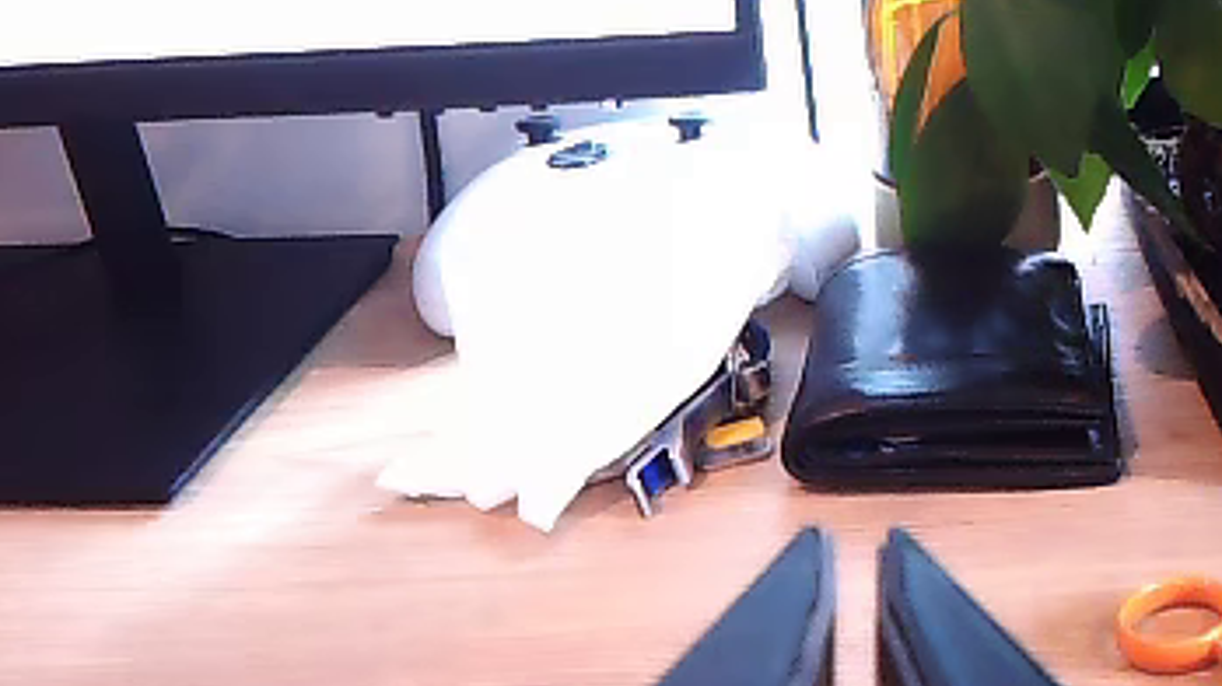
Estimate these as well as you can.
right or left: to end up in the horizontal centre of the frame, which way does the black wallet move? left
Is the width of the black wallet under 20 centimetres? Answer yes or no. yes
